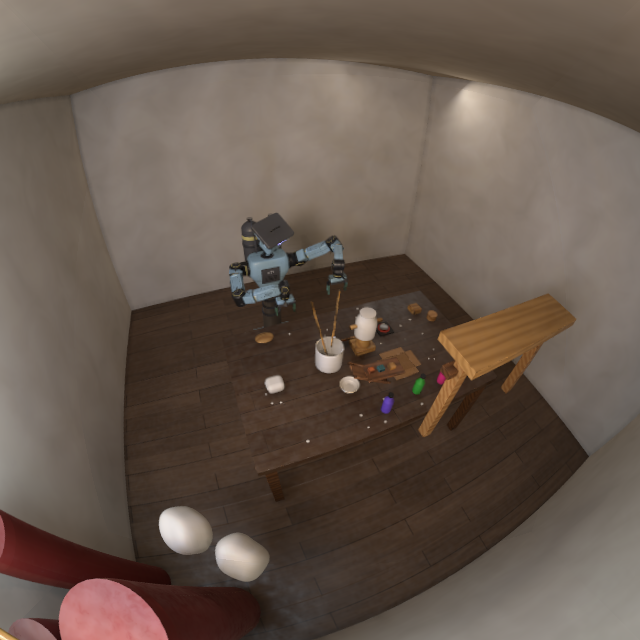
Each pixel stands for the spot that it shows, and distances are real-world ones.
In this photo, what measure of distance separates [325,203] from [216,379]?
2355 millimetres

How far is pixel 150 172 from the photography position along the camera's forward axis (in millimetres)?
2574

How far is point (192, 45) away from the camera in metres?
1.186

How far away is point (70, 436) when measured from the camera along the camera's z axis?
140.6 cm

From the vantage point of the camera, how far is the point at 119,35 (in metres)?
0.643

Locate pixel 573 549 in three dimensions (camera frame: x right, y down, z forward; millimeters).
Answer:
(910, 824, 638)

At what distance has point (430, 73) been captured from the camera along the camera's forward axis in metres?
2.612

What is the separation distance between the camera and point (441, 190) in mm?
3469

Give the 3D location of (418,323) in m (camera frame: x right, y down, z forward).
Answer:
(0.759, 0.027, 2.335)

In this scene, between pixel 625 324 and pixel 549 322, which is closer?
pixel 549 322

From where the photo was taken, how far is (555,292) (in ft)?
7.669

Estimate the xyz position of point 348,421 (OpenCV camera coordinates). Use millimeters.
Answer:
(162, 575, 1709)

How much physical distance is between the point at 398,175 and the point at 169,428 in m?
3.851

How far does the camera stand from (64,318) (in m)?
1.701

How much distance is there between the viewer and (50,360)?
55.57 inches

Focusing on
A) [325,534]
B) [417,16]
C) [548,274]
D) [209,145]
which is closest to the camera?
[417,16]

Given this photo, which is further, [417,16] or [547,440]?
[547,440]

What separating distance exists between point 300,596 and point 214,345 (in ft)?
8.001

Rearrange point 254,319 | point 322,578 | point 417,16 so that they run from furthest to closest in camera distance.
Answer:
1. point 254,319
2. point 322,578
3. point 417,16

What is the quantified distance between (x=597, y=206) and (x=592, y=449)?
2.241m

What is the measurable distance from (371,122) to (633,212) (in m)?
2.829

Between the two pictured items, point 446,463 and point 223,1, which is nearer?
point 223,1

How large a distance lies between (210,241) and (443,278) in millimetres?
2957
